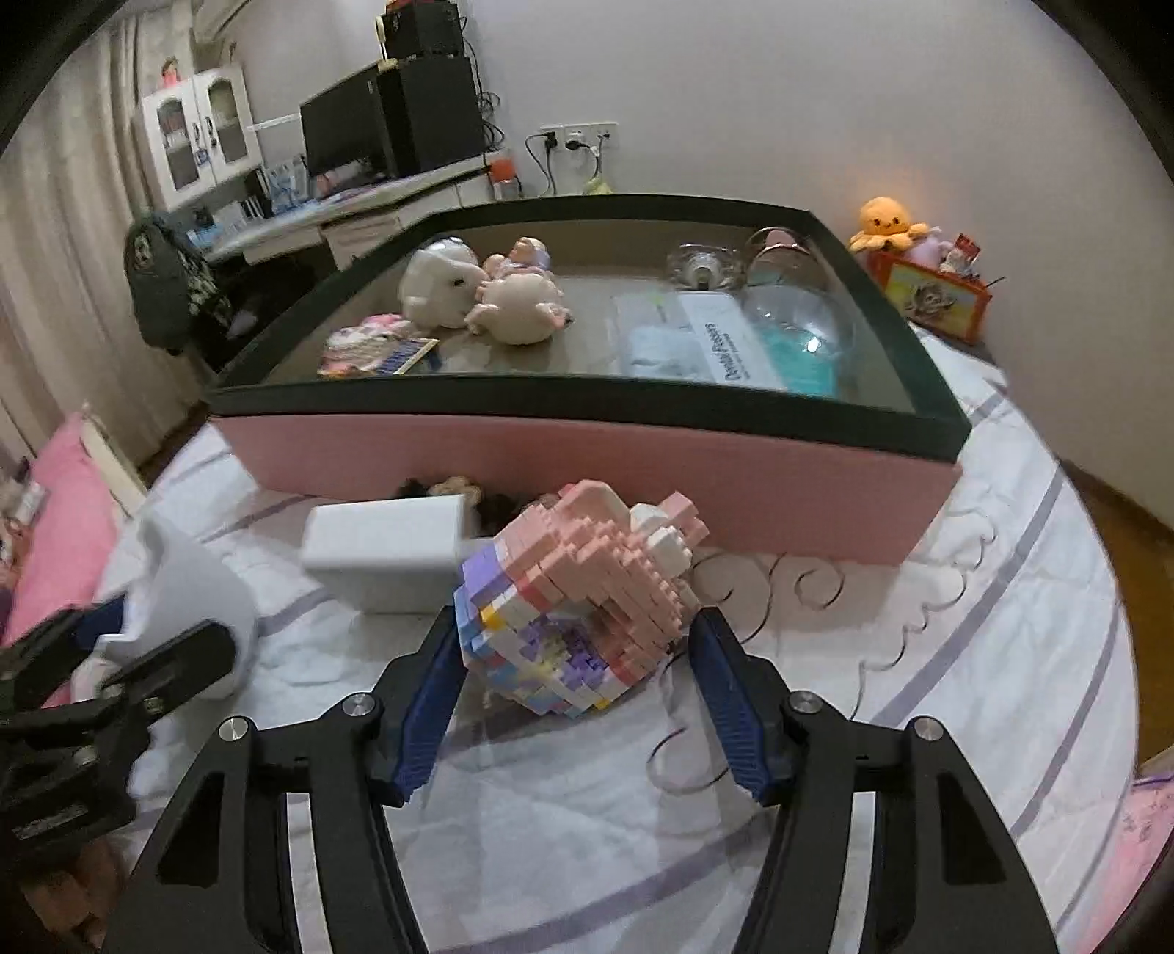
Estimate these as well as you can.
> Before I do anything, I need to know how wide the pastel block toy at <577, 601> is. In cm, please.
6.3
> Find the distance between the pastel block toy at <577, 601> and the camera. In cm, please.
9.0
